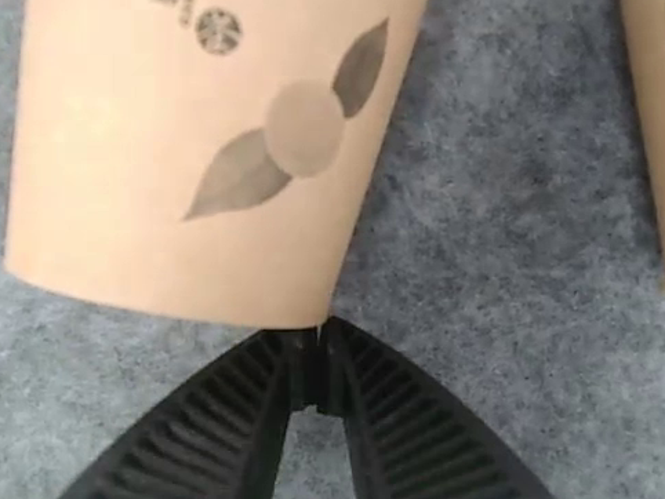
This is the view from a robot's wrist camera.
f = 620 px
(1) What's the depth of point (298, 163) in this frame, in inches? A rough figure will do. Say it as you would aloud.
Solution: four inches
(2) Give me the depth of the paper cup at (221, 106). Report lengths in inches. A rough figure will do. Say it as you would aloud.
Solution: three inches
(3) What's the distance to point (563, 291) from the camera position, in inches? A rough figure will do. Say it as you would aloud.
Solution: six inches
